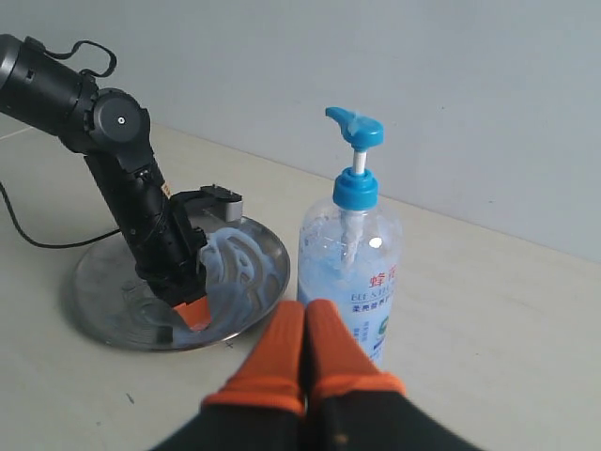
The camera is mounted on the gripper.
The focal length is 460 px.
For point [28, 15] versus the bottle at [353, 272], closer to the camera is the bottle at [353, 272].
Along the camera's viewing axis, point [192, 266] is four hundred sixty-six millimetres out.
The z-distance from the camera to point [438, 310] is five hundred fifty-two millimetres.
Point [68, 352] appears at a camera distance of four hundred eighty-six millimetres.
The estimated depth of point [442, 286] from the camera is five hundred ninety millimetres.
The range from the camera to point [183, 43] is eight hundred fifty-four millimetres.
